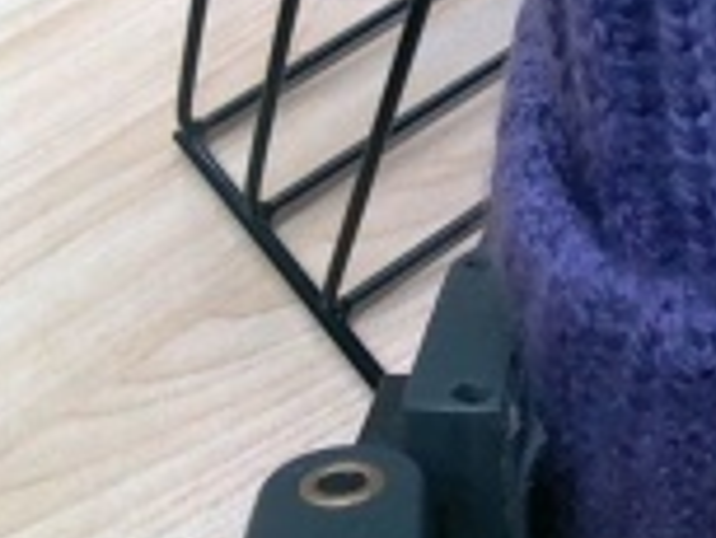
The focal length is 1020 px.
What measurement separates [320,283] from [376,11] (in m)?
0.076

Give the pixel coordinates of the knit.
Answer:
[713, 474]

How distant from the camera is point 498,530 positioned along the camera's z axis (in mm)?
74

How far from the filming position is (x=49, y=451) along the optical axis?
9.01 inches

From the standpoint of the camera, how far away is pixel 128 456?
225mm

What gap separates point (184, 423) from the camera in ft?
0.742

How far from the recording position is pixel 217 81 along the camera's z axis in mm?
267

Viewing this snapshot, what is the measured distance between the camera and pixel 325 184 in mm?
247

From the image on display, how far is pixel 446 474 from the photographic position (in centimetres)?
7.5

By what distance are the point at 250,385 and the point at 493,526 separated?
6.16 inches

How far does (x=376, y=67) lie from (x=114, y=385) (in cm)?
9.8

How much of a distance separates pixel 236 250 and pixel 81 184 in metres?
0.043

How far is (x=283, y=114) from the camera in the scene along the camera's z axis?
0.847 feet

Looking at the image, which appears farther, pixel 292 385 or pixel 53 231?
pixel 53 231

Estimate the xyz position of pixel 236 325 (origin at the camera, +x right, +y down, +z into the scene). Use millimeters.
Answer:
(-25, 12, 235)

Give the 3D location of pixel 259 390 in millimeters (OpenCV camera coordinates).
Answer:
(-19, 26, 226)
